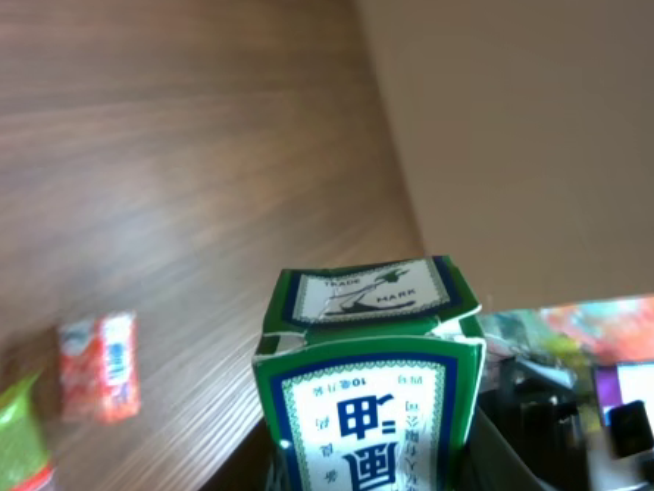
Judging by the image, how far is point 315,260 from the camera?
26.12 inches

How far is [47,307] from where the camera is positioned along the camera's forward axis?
37.2cm

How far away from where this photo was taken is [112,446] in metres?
0.400

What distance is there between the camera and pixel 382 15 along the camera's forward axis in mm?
870

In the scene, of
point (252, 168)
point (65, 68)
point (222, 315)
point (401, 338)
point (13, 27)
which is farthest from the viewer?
point (252, 168)

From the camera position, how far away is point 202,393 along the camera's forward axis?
0.478 metres

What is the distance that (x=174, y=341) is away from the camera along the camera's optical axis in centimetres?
46.0

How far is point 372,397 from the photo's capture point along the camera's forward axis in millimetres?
68

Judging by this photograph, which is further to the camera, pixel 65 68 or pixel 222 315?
pixel 222 315

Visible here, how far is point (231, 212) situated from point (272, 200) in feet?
0.245

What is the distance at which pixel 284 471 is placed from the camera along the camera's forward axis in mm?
71

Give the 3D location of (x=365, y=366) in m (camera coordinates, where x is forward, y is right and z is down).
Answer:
(0.066, 0.005, 0.017)

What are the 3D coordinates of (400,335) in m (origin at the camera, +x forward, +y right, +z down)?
(0.065, 0.010, 0.012)

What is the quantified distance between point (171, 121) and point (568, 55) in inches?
25.50

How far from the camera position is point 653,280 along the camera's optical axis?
32.41 inches

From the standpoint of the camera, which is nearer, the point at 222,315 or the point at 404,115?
the point at 222,315

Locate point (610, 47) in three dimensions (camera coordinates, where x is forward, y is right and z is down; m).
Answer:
(0.725, 0.460, -0.322)

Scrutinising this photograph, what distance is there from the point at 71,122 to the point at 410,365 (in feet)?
1.374

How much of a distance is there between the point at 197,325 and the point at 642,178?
755 mm

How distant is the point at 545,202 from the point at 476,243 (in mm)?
160

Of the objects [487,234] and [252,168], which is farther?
[487,234]

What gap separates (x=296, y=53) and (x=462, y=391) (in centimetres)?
69.2

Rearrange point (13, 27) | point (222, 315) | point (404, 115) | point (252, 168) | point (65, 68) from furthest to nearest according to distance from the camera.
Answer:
1. point (404, 115)
2. point (252, 168)
3. point (222, 315)
4. point (65, 68)
5. point (13, 27)
